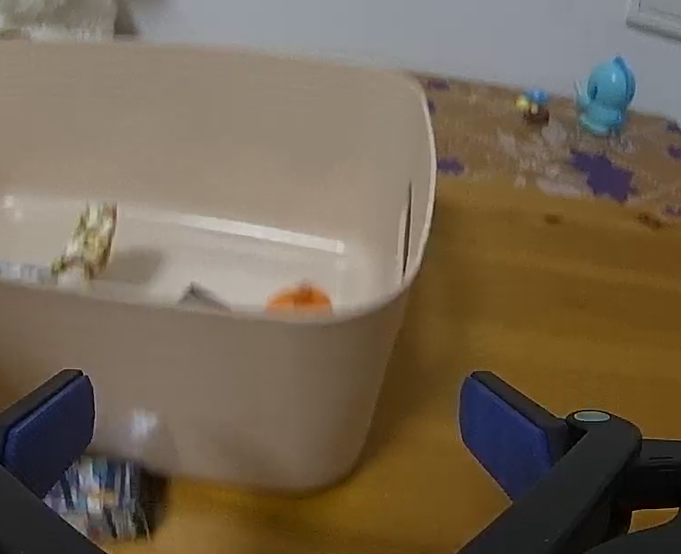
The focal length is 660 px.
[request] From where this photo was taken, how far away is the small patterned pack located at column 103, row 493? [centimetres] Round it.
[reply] 24 centimetres or so.
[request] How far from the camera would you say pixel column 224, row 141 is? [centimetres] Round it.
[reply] Close to 38 centimetres.
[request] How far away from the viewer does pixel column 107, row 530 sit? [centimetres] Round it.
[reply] Around 24 centimetres.
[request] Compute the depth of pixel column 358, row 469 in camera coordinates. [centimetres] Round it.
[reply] Roughly 29 centimetres.
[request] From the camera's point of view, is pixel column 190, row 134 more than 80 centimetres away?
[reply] No
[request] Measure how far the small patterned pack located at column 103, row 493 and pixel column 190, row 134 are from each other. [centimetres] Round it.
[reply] I get 22 centimetres.
